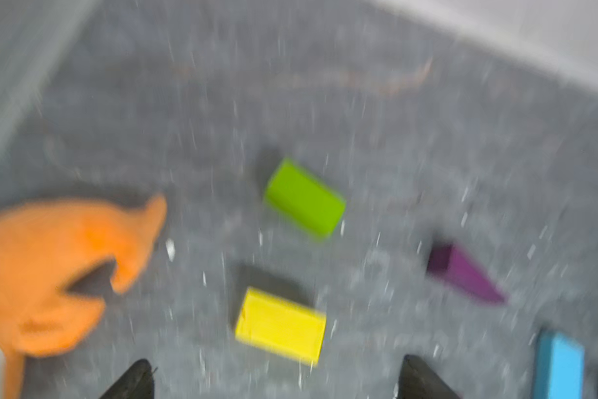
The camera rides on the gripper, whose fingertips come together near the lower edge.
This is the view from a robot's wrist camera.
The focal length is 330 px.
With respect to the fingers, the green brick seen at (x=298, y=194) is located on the right.
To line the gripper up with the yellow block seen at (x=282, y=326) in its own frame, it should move 0.4 centimeters to the right and 8.6 centimeters down.
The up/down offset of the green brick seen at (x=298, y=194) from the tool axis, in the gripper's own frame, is 2.5 centimeters down.
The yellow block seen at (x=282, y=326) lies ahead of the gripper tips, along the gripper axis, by 9.7 centimeters.
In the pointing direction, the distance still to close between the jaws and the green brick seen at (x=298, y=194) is 16.3 centimeters.
